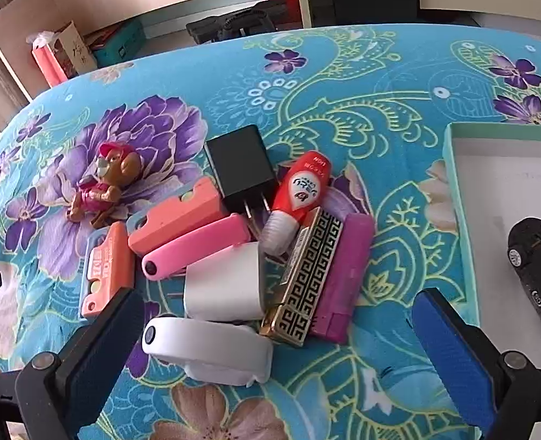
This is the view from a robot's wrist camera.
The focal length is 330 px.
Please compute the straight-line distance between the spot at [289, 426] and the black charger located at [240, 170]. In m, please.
Roughly 0.156 meters in a straight line.
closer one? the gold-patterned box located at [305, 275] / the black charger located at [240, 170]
The nearer one is the gold-patterned box.
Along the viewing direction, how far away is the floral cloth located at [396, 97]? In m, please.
I'd say 0.253 meters.
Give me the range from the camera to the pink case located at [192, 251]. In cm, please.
It's roughly 17.1 centimeters from the lens.
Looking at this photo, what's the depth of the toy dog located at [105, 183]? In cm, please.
Close to 23.9 centimeters.
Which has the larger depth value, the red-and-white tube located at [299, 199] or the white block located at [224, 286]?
Probably the red-and-white tube.
